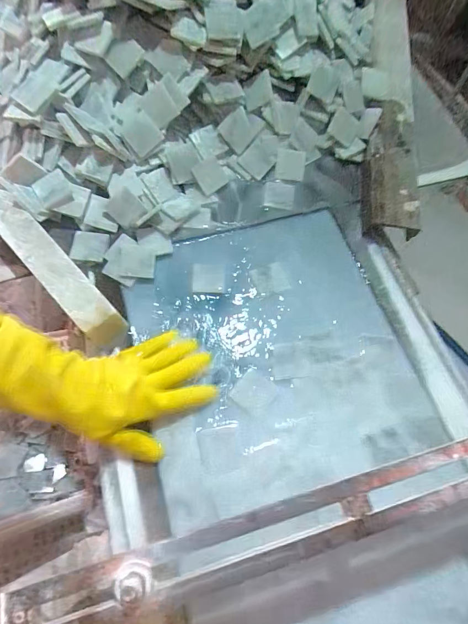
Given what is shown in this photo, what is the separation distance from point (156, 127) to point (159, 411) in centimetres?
42.5

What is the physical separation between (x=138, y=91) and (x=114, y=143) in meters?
0.086

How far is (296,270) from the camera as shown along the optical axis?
1.839ft

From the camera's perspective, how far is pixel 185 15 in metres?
0.463

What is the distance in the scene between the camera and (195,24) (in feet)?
1.536

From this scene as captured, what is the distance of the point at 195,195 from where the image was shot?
0.592 m

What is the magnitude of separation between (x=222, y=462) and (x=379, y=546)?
7.79 inches

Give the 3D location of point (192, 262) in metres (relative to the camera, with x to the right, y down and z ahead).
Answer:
(-0.067, -0.081, 0.576)

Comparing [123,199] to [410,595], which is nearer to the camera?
[410,595]

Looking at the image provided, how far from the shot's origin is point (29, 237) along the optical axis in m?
0.493

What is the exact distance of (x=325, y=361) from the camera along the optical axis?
491 mm

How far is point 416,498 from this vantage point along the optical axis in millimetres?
315

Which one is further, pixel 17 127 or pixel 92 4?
pixel 17 127

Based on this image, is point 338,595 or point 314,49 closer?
point 338,595

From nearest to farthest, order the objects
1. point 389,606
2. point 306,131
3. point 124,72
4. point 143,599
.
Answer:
point 143,599, point 389,606, point 124,72, point 306,131

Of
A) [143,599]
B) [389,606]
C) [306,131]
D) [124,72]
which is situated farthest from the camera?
[306,131]

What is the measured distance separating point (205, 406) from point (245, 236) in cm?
28.8

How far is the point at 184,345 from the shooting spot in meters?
0.498

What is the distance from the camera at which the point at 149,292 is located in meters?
0.540

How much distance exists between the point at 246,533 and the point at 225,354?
237mm

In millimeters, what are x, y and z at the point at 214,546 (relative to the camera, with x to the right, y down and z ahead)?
(-17, 200, 301)

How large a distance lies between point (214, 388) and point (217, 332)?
8.6 centimetres

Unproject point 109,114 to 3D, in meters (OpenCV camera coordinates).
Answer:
(-0.192, -0.305, 0.544)
